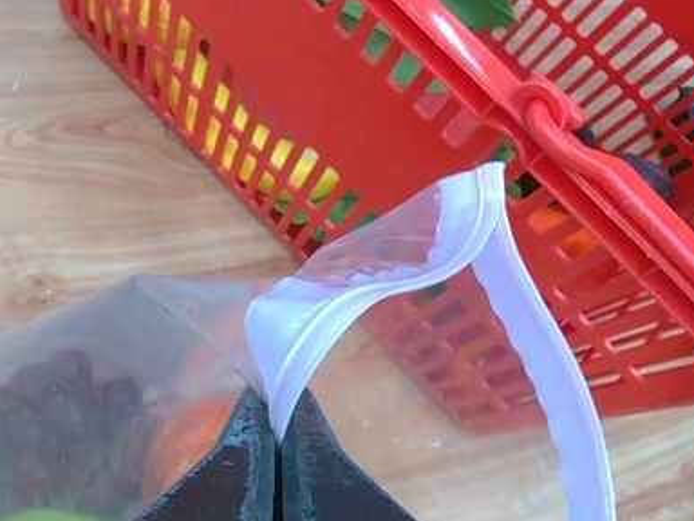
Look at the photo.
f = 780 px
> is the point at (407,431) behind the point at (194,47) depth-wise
yes
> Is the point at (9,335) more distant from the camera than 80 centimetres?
no
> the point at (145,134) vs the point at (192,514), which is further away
the point at (145,134)
